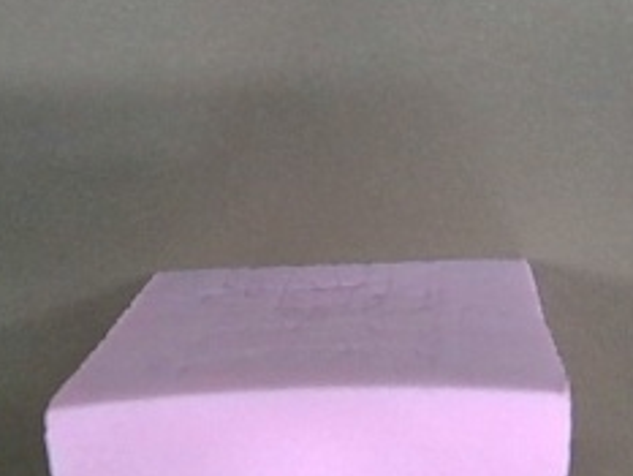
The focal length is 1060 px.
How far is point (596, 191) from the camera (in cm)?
17.4
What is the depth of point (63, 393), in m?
0.125
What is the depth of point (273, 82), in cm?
17.2
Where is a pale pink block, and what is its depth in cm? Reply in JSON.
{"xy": [316, 412], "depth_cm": 12.1}
